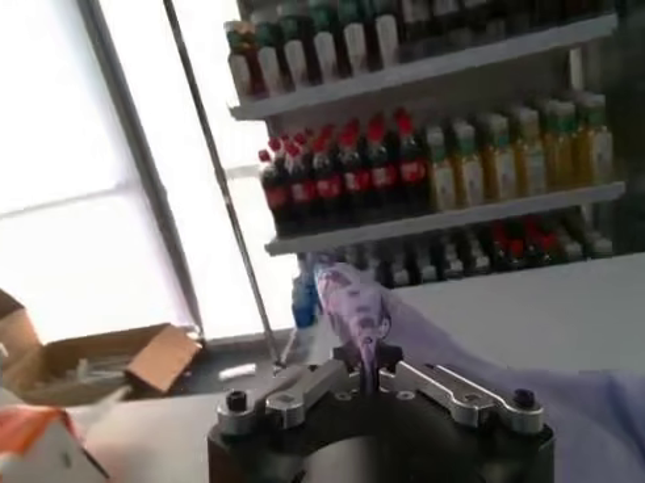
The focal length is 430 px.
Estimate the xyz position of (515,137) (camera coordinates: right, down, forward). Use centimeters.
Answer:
(46.0, -24.8, 101.5)

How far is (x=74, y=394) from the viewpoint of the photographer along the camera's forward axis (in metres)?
1.905

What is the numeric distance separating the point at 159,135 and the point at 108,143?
244mm

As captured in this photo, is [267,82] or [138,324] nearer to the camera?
[267,82]

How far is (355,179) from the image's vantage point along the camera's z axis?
1.077 metres

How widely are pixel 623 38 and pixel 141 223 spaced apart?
184.7 cm

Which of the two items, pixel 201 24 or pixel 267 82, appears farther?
pixel 201 24

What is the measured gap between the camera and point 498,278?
546 millimetres

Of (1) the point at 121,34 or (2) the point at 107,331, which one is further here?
(2) the point at 107,331

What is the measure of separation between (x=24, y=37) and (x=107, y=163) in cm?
55.4

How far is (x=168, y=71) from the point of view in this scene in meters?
1.687

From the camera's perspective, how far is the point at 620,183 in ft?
3.103

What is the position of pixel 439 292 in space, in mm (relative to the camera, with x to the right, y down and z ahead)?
(152, 65, 555)

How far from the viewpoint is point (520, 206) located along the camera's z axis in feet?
3.315

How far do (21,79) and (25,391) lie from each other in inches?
53.14

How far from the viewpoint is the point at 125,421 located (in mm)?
468

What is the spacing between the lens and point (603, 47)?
1.043 meters

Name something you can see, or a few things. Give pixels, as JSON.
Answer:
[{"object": "fabric", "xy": [359, 315]}]
